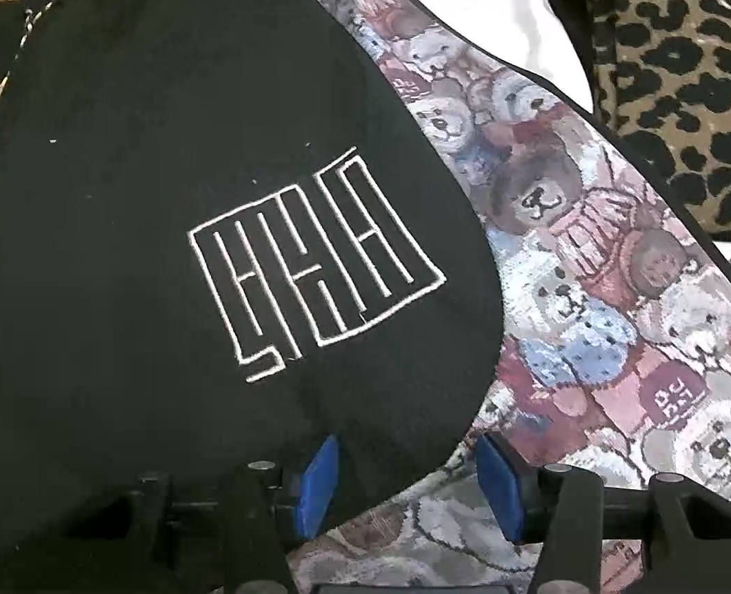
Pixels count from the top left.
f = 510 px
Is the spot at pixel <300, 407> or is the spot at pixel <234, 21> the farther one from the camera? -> spot at pixel <234, 21>
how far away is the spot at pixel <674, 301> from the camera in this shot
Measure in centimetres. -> 16.4
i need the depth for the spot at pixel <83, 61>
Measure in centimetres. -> 27.4
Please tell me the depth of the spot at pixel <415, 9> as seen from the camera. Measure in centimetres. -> 25.8
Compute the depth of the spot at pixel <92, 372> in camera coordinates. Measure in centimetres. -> 18.8
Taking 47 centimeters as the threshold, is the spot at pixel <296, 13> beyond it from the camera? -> No
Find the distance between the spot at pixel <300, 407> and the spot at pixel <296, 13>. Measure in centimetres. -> 22.5
